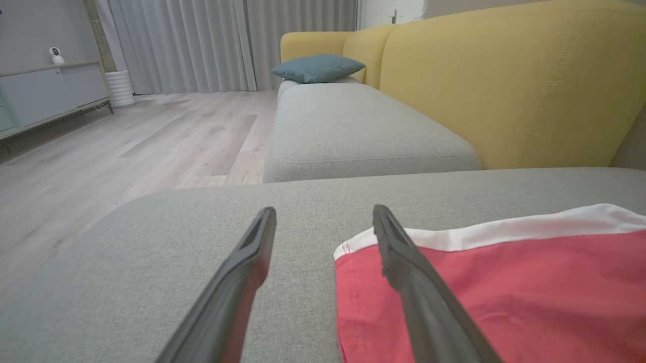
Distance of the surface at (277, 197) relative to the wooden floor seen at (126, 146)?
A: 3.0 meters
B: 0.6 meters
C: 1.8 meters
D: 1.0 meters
C
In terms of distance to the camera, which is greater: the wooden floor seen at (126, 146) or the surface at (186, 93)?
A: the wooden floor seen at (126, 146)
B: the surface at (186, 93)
B
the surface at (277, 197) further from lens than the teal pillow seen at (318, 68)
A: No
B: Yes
A
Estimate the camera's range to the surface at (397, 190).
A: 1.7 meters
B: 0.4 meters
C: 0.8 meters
B
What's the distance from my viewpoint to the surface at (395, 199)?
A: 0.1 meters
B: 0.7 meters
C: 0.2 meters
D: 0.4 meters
D
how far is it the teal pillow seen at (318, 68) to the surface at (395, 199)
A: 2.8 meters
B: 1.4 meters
B
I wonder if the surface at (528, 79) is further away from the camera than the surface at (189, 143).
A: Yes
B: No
B
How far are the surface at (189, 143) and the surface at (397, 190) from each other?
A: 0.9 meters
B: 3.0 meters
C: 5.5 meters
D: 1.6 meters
D
